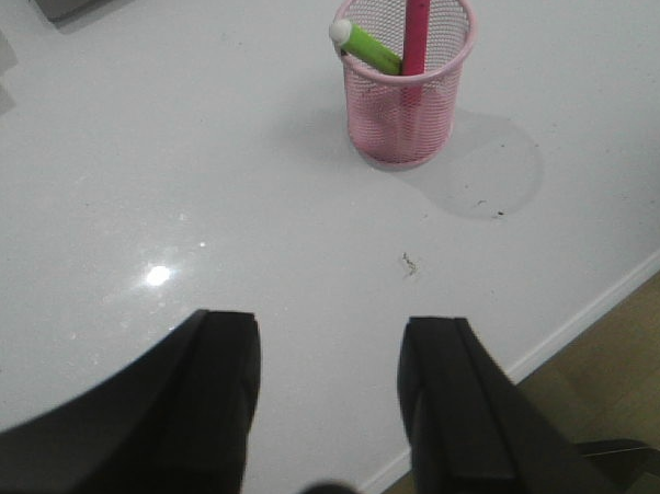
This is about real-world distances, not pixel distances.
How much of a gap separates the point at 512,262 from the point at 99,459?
13.16 inches

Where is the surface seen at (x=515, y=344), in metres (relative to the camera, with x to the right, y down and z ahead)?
(0.117, 0.061, 0.342)

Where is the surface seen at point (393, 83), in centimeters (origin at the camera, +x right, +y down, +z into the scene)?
(3.7, -9.6, 31.4)

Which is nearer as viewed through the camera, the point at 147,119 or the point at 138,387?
the point at 138,387

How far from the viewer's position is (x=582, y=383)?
1031 mm

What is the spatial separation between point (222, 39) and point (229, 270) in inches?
8.78

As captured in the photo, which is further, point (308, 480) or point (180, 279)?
point (180, 279)

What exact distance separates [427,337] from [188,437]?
1.94 inches

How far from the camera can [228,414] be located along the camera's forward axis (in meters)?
0.08

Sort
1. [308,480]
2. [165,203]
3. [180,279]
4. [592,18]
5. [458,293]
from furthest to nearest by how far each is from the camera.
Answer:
[592,18]
[165,203]
[180,279]
[458,293]
[308,480]

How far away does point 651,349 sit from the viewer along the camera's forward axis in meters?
1.04

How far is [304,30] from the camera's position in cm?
47.1

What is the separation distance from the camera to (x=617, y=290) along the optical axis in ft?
1.15

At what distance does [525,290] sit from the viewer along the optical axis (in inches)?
14.00

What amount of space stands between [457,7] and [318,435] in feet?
0.91

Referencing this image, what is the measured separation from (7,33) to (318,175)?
34.6cm

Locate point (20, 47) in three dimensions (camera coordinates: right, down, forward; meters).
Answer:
(-0.287, -0.185, 0.497)

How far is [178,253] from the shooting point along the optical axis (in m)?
0.39

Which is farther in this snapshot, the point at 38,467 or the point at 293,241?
the point at 293,241

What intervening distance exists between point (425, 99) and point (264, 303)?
0.17 meters

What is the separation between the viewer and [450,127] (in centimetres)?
40.0

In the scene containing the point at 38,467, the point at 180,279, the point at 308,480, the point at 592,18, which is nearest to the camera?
the point at 38,467

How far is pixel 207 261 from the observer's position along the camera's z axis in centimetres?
38.7
